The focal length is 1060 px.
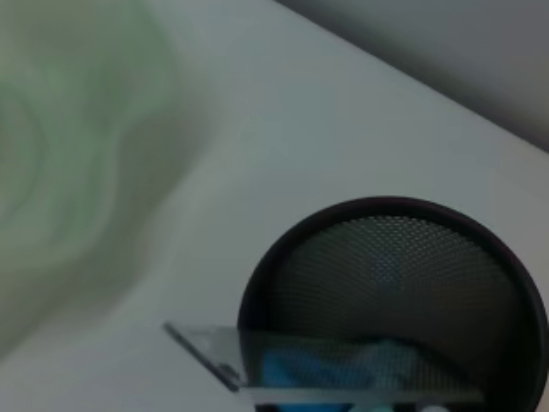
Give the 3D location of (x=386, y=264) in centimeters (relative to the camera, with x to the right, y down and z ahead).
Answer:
(3.4, 1.8, 32.6)

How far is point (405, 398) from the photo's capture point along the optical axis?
29.1 cm

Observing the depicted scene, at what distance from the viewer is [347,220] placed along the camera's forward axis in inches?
12.18

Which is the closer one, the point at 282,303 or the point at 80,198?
the point at 282,303

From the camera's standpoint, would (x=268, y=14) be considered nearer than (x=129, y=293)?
No

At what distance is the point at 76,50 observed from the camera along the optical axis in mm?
455

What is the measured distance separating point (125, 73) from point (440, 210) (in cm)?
17.1

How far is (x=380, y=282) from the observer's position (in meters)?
0.335

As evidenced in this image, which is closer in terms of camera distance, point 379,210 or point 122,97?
point 379,210

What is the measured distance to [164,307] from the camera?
0.410m

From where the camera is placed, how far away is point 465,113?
1.465 feet

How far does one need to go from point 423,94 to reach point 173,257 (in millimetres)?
128

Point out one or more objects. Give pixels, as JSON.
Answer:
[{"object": "holder", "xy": [396, 379]}, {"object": "clear ruler", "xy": [317, 372]}]

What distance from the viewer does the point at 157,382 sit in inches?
15.53

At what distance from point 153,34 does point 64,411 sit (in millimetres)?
146

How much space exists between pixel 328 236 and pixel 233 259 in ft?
0.367

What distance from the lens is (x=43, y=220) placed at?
43.3 centimetres

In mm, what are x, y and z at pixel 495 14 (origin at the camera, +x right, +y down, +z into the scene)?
(85, -74, 407)
